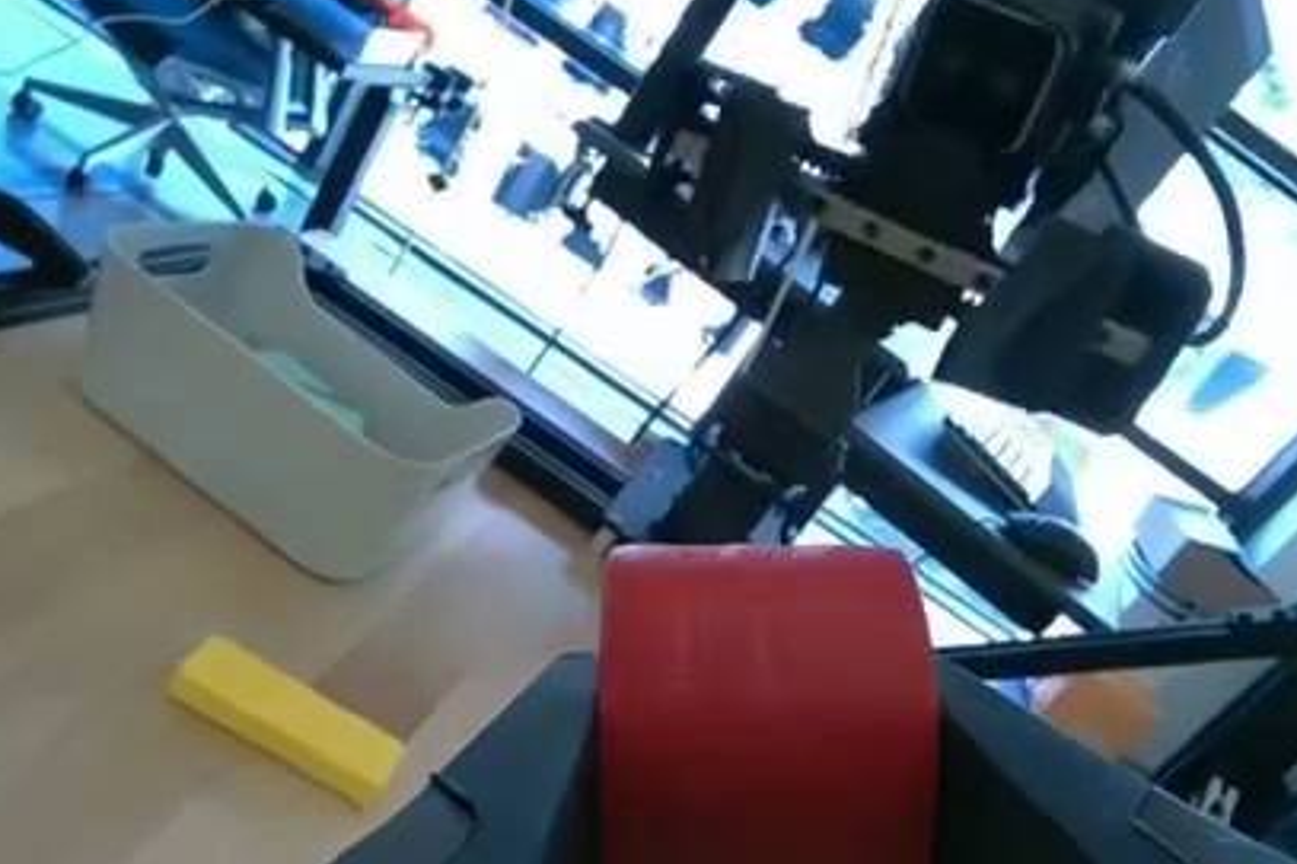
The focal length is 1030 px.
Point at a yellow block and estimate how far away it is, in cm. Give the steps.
Position in the image: (231, 683)
Edges: (186, 659), (389, 779)
Size in the image = √((389 − 186)² + (779 − 659)²) = 236 px
Real size ≈ 9.3 cm
Distance from the camera = focal length × real size ÷ size in the image = 1030 × 9.3 ÷ 236 = 40.6 cm
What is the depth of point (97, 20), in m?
2.563
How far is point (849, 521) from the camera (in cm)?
109.2
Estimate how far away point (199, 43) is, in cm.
258.6
